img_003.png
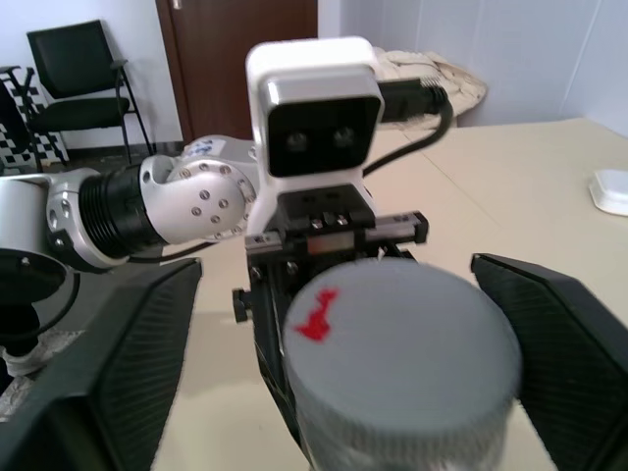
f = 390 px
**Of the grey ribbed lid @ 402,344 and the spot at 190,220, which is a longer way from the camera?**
the spot at 190,220

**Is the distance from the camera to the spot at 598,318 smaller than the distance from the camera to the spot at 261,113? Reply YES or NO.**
YES

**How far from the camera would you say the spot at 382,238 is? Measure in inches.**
5.9 in

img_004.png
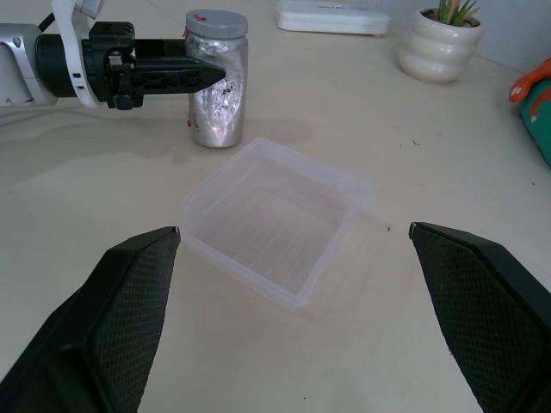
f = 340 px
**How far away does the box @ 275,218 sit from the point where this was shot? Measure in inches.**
10.8 in

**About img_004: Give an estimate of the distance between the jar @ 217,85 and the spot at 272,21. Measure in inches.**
16.0 in

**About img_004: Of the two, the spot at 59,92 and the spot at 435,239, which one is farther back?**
the spot at 59,92

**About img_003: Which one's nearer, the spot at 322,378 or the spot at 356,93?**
the spot at 322,378

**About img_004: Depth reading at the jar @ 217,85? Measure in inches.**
10.9 in

